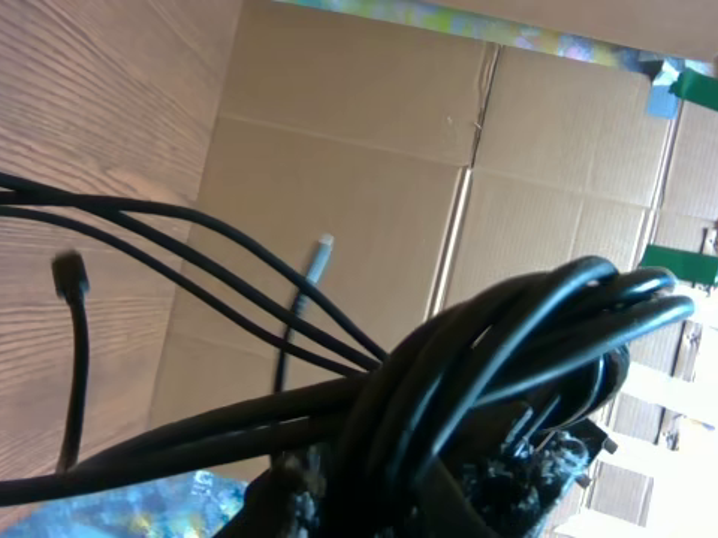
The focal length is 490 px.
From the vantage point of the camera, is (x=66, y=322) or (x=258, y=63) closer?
(x=66, y=322)

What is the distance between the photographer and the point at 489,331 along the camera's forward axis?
0.305ft

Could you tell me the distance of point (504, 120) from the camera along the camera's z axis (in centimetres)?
78.2

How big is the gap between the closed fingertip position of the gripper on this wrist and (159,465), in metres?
0.04

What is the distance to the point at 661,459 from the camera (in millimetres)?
762

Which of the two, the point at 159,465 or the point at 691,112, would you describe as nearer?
the point at 159,465

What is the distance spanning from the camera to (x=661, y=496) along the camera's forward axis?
0.76m

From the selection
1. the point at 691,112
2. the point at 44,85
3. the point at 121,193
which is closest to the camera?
the point at 44,85

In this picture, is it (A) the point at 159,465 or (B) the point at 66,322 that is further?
(B) the point at 66,322

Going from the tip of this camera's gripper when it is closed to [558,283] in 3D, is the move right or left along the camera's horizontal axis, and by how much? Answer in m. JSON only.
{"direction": "right", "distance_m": 0.039}

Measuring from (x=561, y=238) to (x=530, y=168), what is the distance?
0.12 meters

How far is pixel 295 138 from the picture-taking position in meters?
0.82

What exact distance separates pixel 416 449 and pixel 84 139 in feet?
1.88

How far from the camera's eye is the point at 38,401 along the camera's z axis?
1.815 feet

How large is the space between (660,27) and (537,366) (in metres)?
0.77

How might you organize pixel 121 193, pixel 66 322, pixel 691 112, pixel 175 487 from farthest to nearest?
pixel 175 487 → pixel 691 112 → pixel 121 193 → pixel 66 322

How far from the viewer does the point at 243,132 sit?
82.6 centimetres

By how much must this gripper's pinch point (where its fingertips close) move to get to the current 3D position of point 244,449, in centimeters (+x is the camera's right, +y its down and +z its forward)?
(-2.4, 0.3, 0.3)

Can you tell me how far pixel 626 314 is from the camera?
10.1 centimetres

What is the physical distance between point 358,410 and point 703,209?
0.87 meters

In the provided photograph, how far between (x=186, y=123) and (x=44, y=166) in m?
0.28

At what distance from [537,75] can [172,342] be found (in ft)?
2.46

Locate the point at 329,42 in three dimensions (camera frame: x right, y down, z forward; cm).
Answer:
(-4.9, -38.2, 81.7)

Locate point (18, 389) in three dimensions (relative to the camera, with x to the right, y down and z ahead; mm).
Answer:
(-361, 128, 518)

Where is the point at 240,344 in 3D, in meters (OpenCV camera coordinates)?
(-0.200, 0.127, 0.825)

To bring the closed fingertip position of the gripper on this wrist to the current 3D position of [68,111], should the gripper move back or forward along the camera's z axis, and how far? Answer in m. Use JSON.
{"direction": "forward", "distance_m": 0.402}

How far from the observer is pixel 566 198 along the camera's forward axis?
773 millimetres
